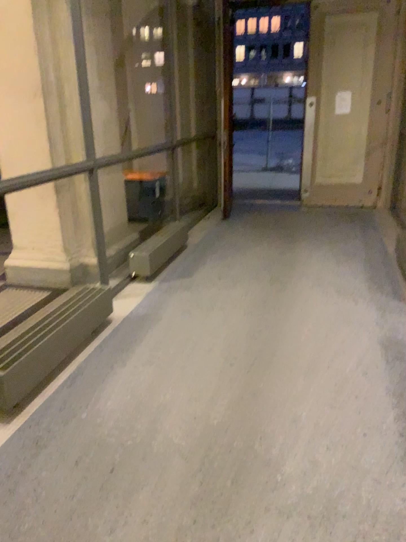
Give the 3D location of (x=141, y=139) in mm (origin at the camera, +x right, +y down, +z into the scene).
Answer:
(-650, -1346, 4824)

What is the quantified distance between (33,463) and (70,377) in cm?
64

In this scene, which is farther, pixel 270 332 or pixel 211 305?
pixel 211 305

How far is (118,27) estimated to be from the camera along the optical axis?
13.9 feet

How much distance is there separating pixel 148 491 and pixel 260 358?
1.14m

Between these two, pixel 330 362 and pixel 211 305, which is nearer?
pixel 330 362

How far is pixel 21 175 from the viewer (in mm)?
2650

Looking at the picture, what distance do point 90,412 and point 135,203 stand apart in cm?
290

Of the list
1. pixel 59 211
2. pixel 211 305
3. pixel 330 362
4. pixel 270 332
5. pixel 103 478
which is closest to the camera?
pixel 103 478

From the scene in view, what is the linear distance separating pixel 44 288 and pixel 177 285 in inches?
44.7

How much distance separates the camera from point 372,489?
183 centimetres

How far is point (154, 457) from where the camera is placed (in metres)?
2.01

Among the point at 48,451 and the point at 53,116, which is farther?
the point at 53,116

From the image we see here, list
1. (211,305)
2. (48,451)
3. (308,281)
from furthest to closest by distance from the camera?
1. (308,281)
2. (211,305)
3. (48,451)

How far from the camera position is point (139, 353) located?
2.81 metres

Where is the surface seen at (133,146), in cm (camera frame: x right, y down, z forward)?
(-73, -126, 475)

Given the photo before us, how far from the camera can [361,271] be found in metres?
4.01

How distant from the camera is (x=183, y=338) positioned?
2.98m

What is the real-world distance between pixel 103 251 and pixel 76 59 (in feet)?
5.41

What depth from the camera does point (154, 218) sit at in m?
4.94

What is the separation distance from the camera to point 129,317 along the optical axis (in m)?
3.28

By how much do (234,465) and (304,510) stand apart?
34 centimetres

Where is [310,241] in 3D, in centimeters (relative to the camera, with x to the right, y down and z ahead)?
(117, -25, 482)
